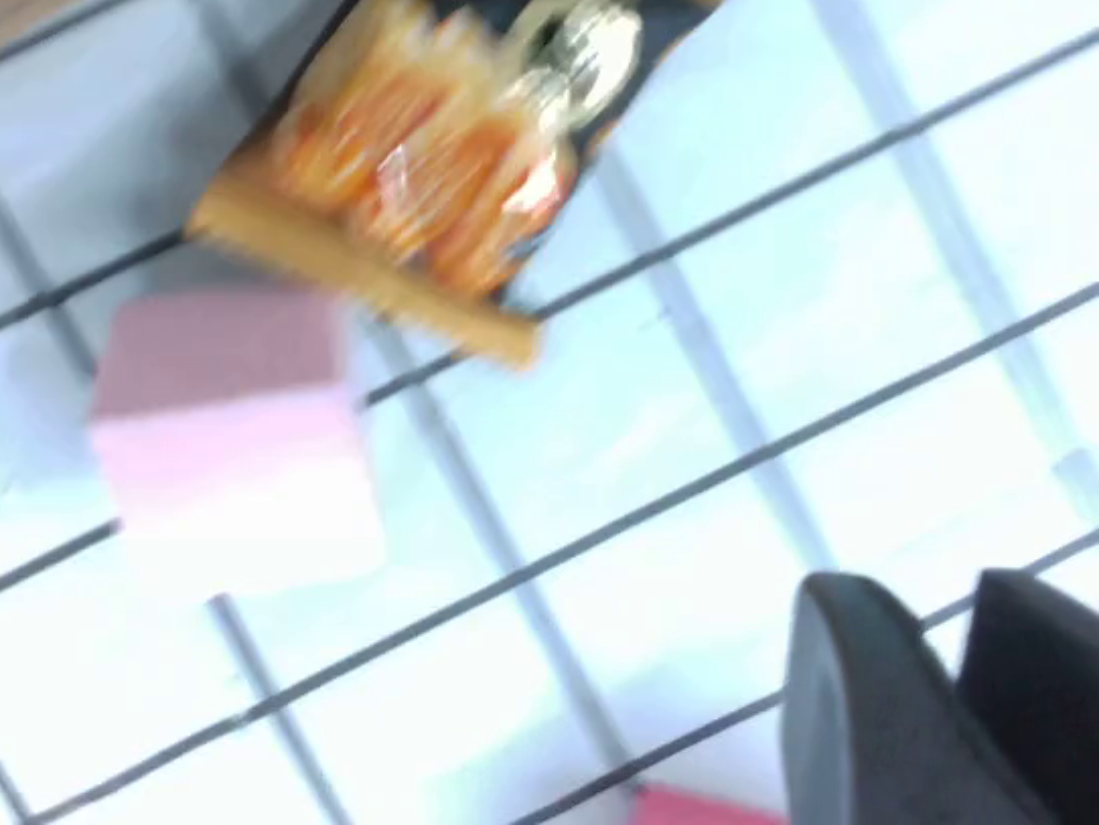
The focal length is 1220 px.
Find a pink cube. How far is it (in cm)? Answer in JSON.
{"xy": [228, 438], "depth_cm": 17.7}
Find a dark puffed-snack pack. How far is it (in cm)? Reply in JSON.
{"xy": [402, 181], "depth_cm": 19.1}
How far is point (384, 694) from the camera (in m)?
0.218
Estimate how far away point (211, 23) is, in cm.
21.2
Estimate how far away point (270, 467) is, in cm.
18.0
